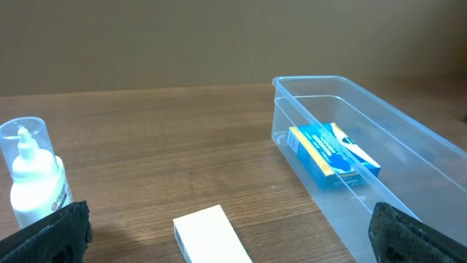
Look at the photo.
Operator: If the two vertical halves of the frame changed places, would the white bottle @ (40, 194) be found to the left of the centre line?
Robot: no
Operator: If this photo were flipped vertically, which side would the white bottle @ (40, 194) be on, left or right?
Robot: left
